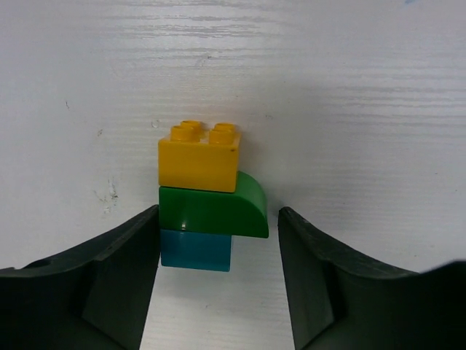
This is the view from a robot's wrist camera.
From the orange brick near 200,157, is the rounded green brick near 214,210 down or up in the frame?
down

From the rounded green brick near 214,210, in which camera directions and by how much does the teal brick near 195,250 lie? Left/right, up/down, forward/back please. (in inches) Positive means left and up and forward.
(+0.3, -0.7, +0.3)

